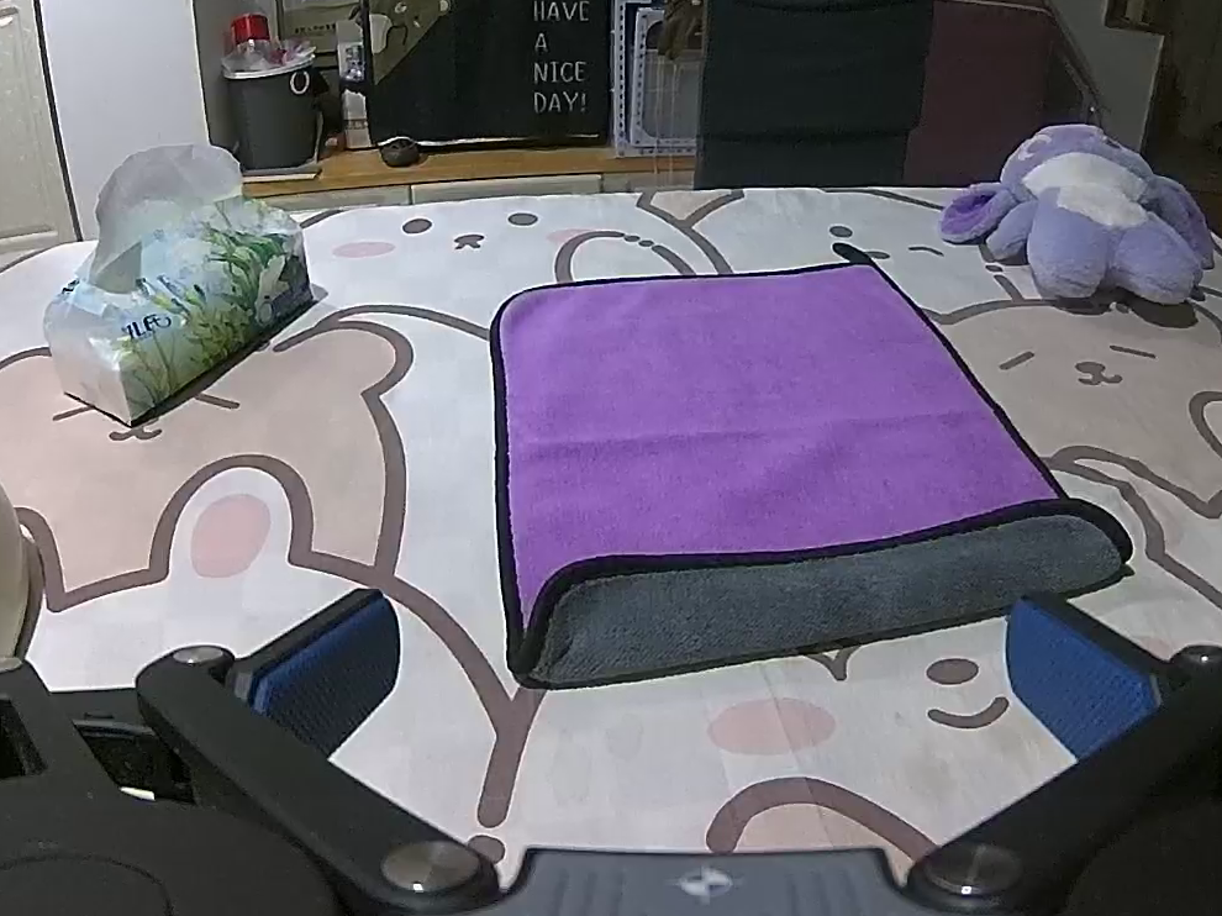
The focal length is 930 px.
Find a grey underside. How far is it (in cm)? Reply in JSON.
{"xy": [646, 622], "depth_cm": 37.5}
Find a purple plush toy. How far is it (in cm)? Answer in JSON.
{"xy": [1072, 204], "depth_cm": 69.0}
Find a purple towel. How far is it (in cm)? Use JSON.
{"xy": [707, 438], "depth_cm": 50.6}
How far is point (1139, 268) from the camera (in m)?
0.64
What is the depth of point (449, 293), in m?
0.64
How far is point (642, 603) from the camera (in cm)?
37.9
